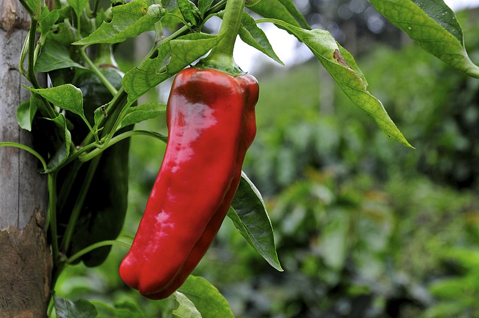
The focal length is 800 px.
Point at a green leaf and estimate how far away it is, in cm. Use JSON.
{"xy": [345, 76], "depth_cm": 50.9}
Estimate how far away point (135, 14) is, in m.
0.509
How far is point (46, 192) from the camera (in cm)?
58.2
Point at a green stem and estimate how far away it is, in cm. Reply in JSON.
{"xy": [119, 139], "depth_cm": 54.8}
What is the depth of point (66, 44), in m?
0.584
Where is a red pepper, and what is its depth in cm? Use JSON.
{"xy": [191, 178], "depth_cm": 50.3}
